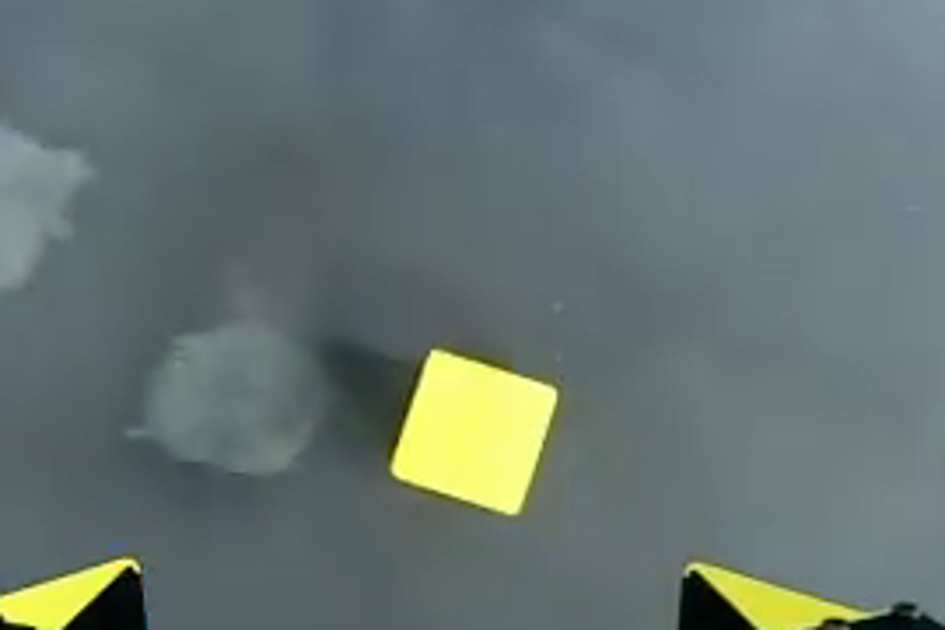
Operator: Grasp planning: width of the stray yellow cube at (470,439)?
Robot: 3.0 cm
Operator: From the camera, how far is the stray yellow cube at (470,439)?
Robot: 15.9 cm
